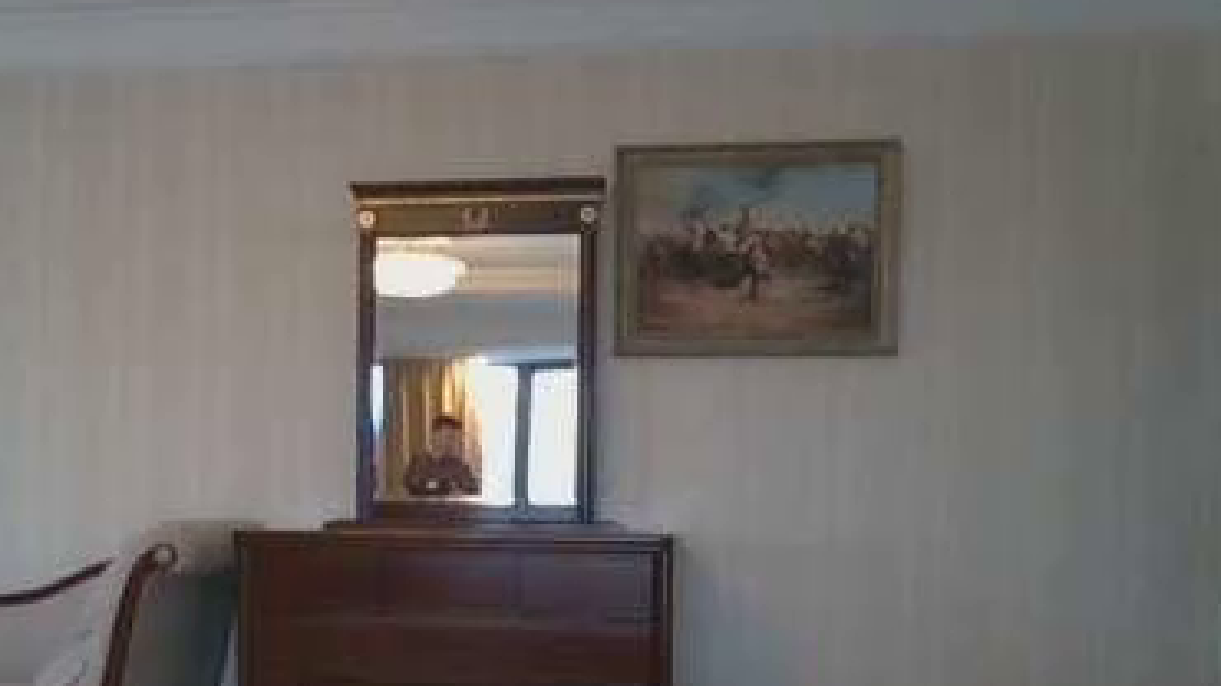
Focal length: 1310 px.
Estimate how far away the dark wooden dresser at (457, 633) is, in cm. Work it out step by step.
Real span ≈ 107.2 cm
Opposite edges: (242, 633), (671, 633)
Span in pixels = 671 - 242 = 429 px
Depth = focal length × real span / span in pixels = 1310 × 107.2 / 429 = 327.3 cm
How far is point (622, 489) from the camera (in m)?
3.58
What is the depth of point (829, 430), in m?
3.50
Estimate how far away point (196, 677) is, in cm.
338.4
